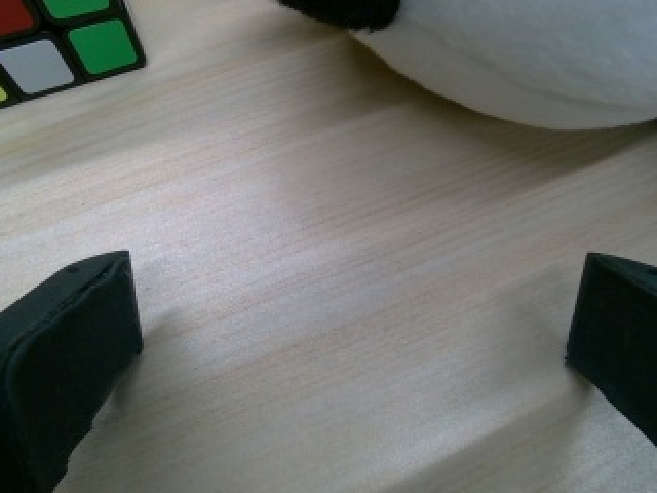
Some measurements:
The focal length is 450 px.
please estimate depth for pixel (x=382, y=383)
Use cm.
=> 9.4 cm.
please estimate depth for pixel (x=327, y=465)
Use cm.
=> 8.6 cm.
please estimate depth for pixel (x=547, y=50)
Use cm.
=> 7.4 cm.
